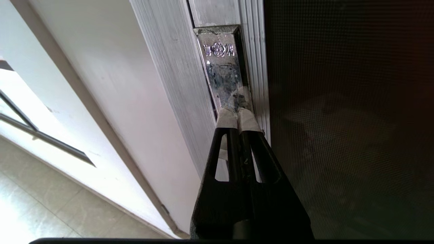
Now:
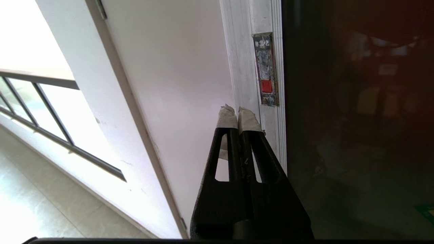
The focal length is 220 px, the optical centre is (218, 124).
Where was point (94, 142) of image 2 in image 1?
[57, 128]
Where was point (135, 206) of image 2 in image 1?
[114, 191]
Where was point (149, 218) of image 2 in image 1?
[130, 202]
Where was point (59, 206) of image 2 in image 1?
[35, 194]
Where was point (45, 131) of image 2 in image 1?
[5, 116]
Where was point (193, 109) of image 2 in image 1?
[154, 100]
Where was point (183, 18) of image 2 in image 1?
out of view
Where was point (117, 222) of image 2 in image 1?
[99, 205]
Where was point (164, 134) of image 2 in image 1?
[127, 126]
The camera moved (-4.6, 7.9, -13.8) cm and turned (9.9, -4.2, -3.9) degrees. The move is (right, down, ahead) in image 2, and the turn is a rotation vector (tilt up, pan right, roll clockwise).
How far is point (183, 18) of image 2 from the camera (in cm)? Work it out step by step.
Match in image 1: out of view, so can't triangulate
Depth: about 58.7 cm
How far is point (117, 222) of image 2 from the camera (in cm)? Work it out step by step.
Match in image 1: (99, 205)
Lens distortion: small
Without the rotation = (99, 205) rotated by (-9.9, 4.2, 3.9) degrees = (104, 239)
Parallax in y = 239 - 222 = 17 px
Pixels from centre = 239 - 124 = 115 px
Depth = (focal length * move down - pixels from centre * move ahead) / parallax = (220 * 7.9 - 115 * (-13.8)) / 17 = (1738 - (-1587)) / 17 = 3325 / 17 = 195.6 cm
